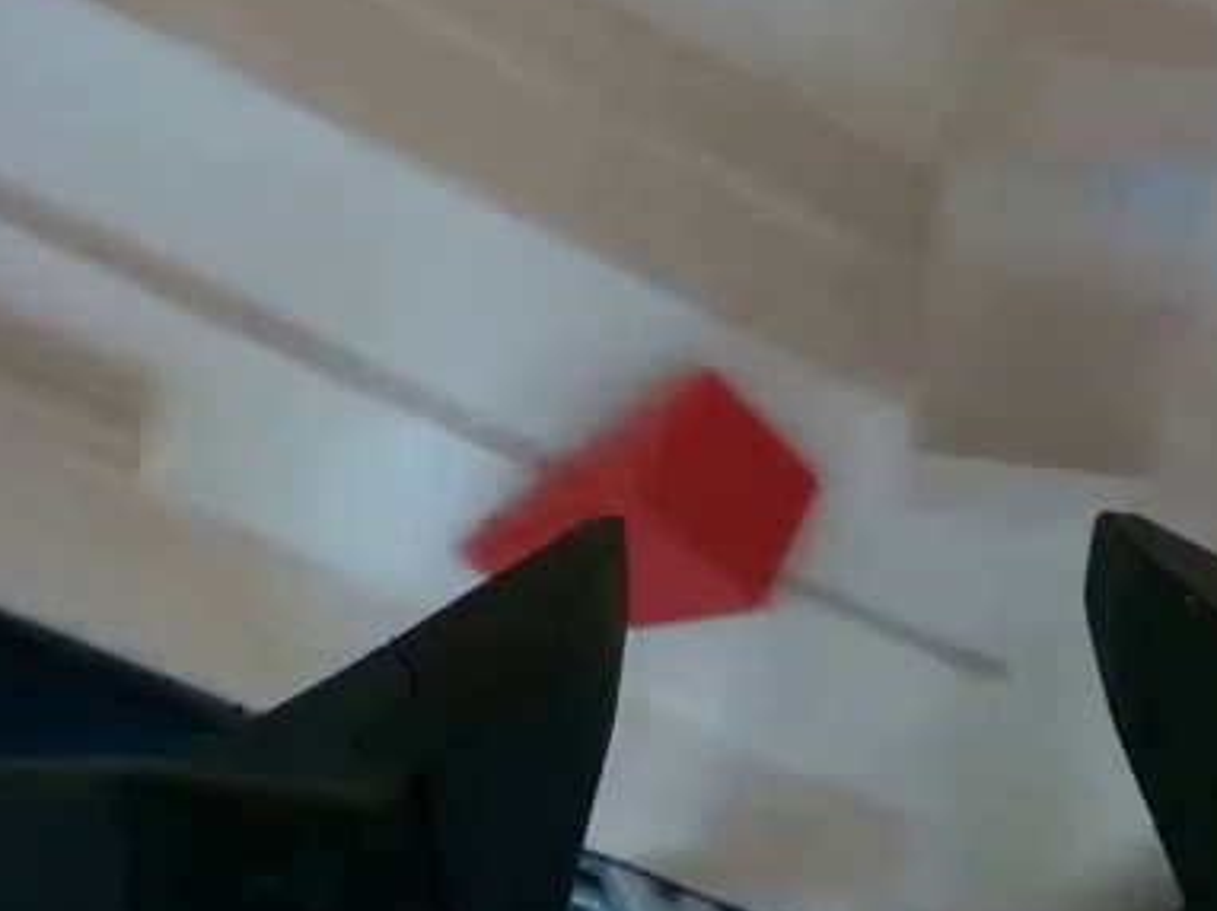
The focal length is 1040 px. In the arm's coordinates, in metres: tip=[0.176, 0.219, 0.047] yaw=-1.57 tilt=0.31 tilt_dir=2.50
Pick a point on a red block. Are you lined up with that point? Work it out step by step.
Red block: pixel (661, 498)
Spot straight below the gripper: (907, 289)
Gap right in the image ≈ -0.033 m
Gap up in the image ≈ -0.026 m
Image right, in the arm's axes = (cos(yaw), sin(yaw)) = (cos(-1.57), sin(-1.57)) = (0.001, -1.000)
Image up, in the arm's axes = (-sin(yaw), cos(yaw)) = (1.000, 0.001)
Move = gap right * image right + gap up * image up = -0.033 * (0.001, -1.000) + (-0.026) * (1.000, 0.001) = (-0.026, 0.033) m
Goal = tip + move = (0.176, 0.219) + (-0.026, 0.033) = (0.150, 0.252) m
Distance to move = sqrt((-0.026)^2 + 0.033^2) = 0.042 m
Lined up (within 0.02 m)? 0.042 >= 0.02, so no
